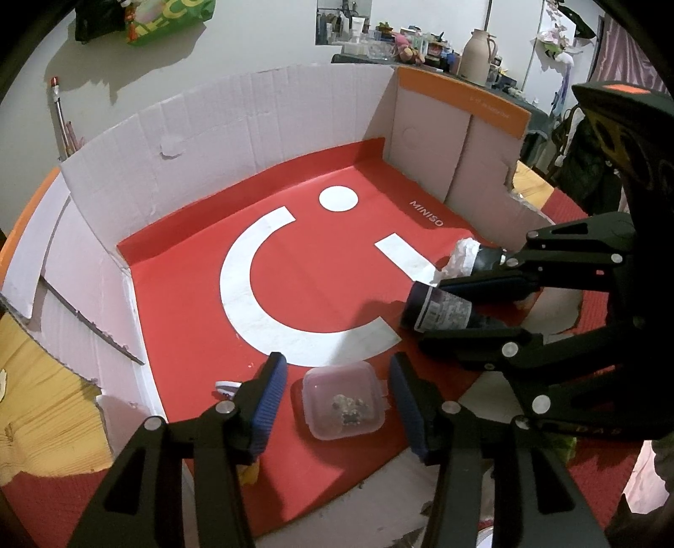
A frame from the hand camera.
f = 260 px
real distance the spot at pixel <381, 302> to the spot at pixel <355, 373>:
5.2 cm.
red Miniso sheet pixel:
<320, 270>
